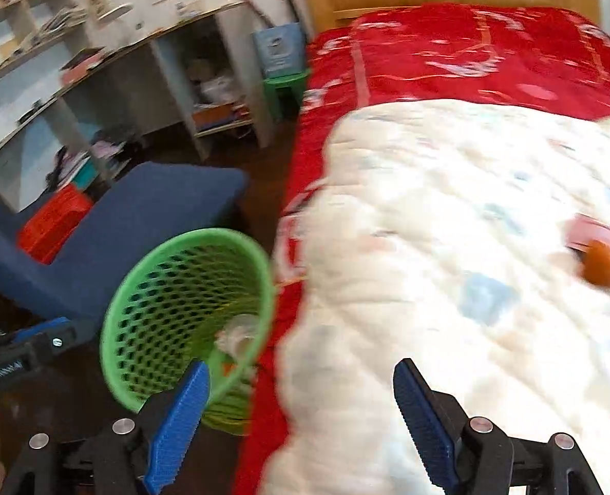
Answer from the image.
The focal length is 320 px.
Query: Identify the one closer to the camera: the basket seen at (146, 303) or the white quilt seen at (480, 293).
Result: Should be the white quilt.
Query: How far from the camera would you say the surface at (98, 414) is (millimeters)?
Result: Around 771 millimetres.
Query: Is the camera more than 100 millimetres away from the surface at (361, 477)?
Result: yes
Query: From where this photo was taken, how far away is the surface at (496, 192) (millimeters)?
Result: The depth is 276 millimetres.
